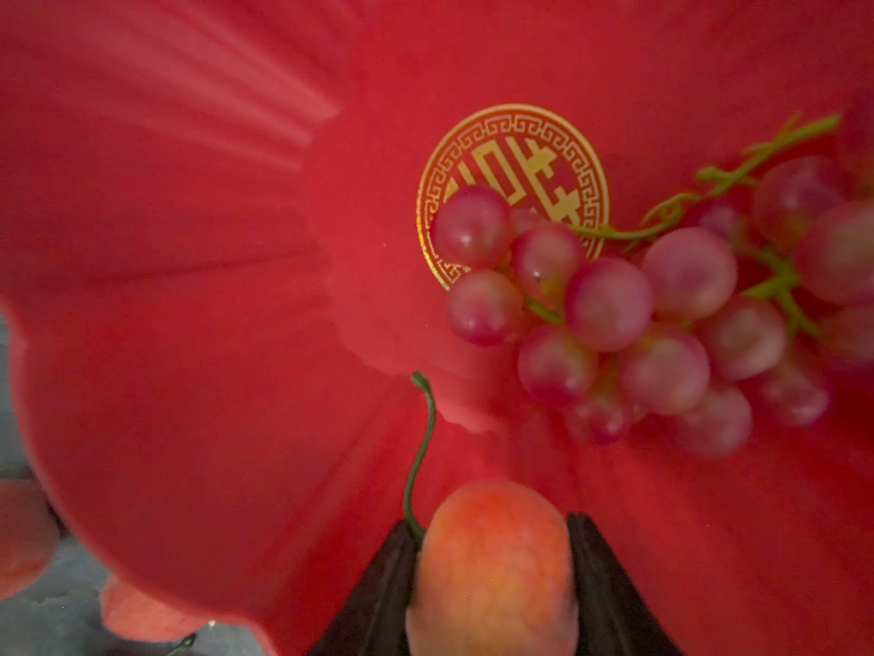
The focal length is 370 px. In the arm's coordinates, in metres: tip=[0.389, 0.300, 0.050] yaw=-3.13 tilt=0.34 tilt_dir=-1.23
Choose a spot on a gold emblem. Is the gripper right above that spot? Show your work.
Gold emblem: at (514, 148)
Spot straight below the gripper: (486, 535)
Error right in the picture ≈ 0.005 m
Error up in the picture ≈ 0.097 m
Picture right, in the arm's axes = (cos(yaw), sin(yaw)) = (cos(-3.13), sin(-3.13)) = (-1.000, -0.012)
Picture up, in the arm's axes = (-sin(yaw), cos(yaw)) = (0.012, -1.000)
Move = error right * picture right + error up * picture up = 0.005 * (-1.000, -0.012) + 0.097 * (0.012, -1.000) = (-0.004, -0.097) m
Target = tip + move = (0.389, 0.300) + (-0.004, -0.097) = (0.385, 0.203) m
Distance to move = sqrt((-0.004)^2 + (-0.097)^2) = 0.097 m
Lined up (within 0.02 m)? 0.097 >= 0.02, so no
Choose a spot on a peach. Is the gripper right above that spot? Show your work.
Peach: at (492, 597)
Spot straight below the gripper: (486, 535)
Error right in the picture ≈ 0.004 m
Error up in the picture ≈ 0.007 m (measured parallel to the ground, though from here the point appears below the landing spot)
Picture right, in the arm's axes = (cos(yaw), sin(yaw)) = (cos(-3.13), sin(-3.13)) = (-1.000, -0.012)
Picture up, in the arm's axes = (-sin(yaw), cos(yaw)) = (0.012, -1.000)
Move = error right * picture right + error up * picture up = 0.004 * (-1.000, -0.012) + 0.007 * (0.012, -1.000) = (-0.004, -0.007) m
Target = tip + move = (0.389, 0.300) + (-0.004, -0.007) = (0.385, 0.293) m
Distance to move = sqrt((-0.004)^2 + (-0.007)^2) = 0.008 m
Lined up (within 0.02 m)? 0.008 < 0.02, so yes
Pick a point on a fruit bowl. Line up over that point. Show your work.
Fruit bowl: at (219, 156)
Spot straight below the gripper: (486, 535)
Error right in the picture ≈ -0.080 m
Error up in the picture ≈ 0.094 m
Picture right, in the arm's axes = (cos(yaw), sin(yaw)) = (cos(-3.13), sin(-3.13)) = (-1.000, -0.012)
Picture up, in the arm's axes = (-sin(yaw), cos(yaw)) = (0.012, -1.000)
Move = error right * picture right + error up * picture up = -0.080 * (-1.000, -0.012) + 0.094 * (0.012, -1.000) = (0.081, -0.093) m
Target = tip + move = (0.389, 0.300) + (0.081, -0.093) = (0.470, 0.207) m
Distance to move = sqrt(0.081^2 + (-0.093)^2) = 0.123 m
Lined up to begin with (within 0.02 m)? 0.123 >= 0.02, so no
